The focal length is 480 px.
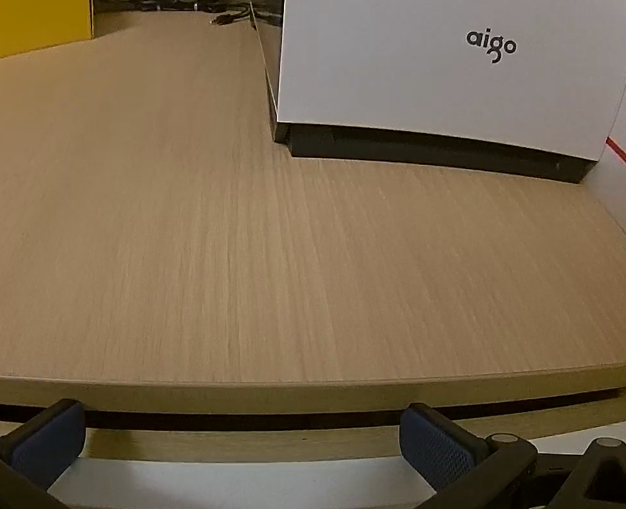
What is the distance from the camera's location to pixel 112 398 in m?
0.141

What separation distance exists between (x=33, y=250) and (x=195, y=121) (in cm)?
14.2

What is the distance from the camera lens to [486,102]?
0.813 feet

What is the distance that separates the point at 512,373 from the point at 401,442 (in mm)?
65

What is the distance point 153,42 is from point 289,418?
1.340ft

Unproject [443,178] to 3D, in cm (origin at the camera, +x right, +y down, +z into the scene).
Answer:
(7.4, -4.3, 26.2)

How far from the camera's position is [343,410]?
6.17 inches

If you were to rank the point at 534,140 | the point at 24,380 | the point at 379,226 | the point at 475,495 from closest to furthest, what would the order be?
the point at 475,495 < the point at 24,380 < the point at 379,226 < the point at 534,140

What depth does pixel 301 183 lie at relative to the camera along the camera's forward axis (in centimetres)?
23.7

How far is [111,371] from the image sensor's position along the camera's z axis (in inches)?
5.55

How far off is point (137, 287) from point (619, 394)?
0.219 meters

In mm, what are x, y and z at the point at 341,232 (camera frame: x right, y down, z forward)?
(12, -10, 211)

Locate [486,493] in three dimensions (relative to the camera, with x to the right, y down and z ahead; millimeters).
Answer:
(30, 38, 69)

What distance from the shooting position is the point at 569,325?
0.610 ft

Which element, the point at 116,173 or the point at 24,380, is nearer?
the point at 24,380

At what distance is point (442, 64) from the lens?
23.1 cm

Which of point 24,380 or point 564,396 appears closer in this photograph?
point 24,380

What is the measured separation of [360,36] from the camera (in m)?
0.218

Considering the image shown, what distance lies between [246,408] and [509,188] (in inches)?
7.95

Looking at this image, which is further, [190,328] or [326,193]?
[326,193]

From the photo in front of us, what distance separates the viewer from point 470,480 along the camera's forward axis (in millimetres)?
73

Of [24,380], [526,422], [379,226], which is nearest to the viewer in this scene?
[24,380]

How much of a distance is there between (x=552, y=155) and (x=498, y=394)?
18.3 cm
